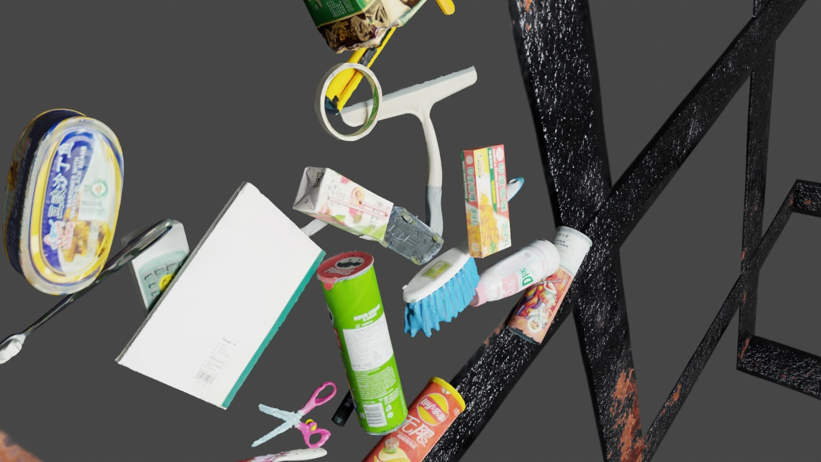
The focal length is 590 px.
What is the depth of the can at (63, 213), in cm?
48.2
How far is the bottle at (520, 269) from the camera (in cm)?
98.6
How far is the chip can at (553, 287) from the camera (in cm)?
108.3
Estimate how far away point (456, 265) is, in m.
0.87
